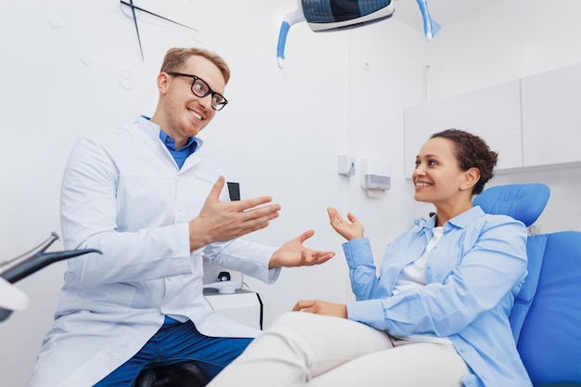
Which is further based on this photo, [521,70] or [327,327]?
[521,70]

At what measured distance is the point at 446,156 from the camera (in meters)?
1.46

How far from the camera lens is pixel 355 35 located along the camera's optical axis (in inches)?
117

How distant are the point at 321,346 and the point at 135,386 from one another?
19.5 inches

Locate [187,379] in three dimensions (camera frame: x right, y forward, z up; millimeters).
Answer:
(-282, 1119, -510)

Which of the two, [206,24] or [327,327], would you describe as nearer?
[327,327]

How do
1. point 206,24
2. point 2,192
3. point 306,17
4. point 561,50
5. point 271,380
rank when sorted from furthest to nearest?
point 561,50, point 206,24, point 2,192, point 306,17, point 271,380

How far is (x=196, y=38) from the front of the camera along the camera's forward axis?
7.17 ft

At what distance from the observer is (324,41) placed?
2787mm

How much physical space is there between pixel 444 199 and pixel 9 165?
5.58 ft

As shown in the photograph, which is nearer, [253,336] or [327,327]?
[327,327]

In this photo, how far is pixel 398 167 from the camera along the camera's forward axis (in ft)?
10.4

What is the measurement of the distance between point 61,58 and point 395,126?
7.52 ft

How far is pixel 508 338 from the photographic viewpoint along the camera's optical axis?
44.4 inches

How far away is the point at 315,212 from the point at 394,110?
1.16m

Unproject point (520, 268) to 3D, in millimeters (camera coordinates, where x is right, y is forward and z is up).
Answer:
(640, 1135, -209)

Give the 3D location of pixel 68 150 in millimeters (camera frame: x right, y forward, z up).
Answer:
(-978, 1792, 188)

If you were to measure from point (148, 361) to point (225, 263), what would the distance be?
45cm

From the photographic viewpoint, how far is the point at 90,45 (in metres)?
1.87

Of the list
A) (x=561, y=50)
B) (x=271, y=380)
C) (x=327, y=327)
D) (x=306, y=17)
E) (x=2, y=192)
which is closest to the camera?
(x=271, y=380)

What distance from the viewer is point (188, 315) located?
1223 mm

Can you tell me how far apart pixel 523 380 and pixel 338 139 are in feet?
6.41

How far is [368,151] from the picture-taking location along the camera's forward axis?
2.95 m
